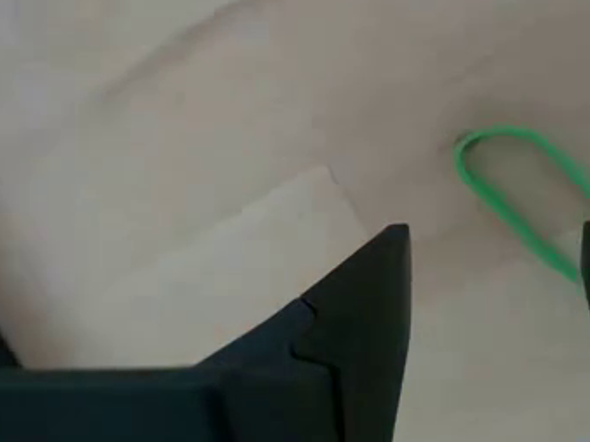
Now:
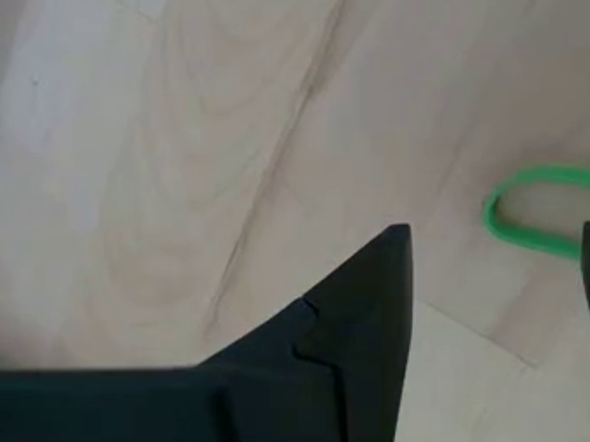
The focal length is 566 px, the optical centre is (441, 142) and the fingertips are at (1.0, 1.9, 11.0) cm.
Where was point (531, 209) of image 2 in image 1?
[497, 165]
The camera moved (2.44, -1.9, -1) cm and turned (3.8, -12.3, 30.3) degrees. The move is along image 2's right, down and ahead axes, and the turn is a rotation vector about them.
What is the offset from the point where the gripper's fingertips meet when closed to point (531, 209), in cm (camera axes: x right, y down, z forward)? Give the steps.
Match in image 1: (497, 165)
Lens distortion: small
Without the rotation = (497, 165) rotated by (-3.8, 12.3, -30.3) degrees = (633, 137)
Shift in x = 633 - 531 = 102 px
Pixels from centre = 633 - 441 = 192 px
Depth = (focal length · move right - pixels from centre · move ahead) / shift = (566 · 2.44 - 192 · (-1)) / 102 = (1381.04 - (-192)) / 102 = 1573.04 / 102 = 15.4 cm
Right of the camera = (x - centre x) · depth / focal length = (531 - 441) · 15.4 / 566 = 2.4 cm
Down from the camera = (y - centre y) · depth / focal length = (209 - 142) · 15.4 / 566 = 1.8 cm
From the fingertips = (right, down, depth) - fingertips = (2.4, 1.8, 15.4) - (1.0, 1.9, 11.0) = (1.4, -0.1, 4.4) cm
If I closed now, would that point be between the fingertips? no
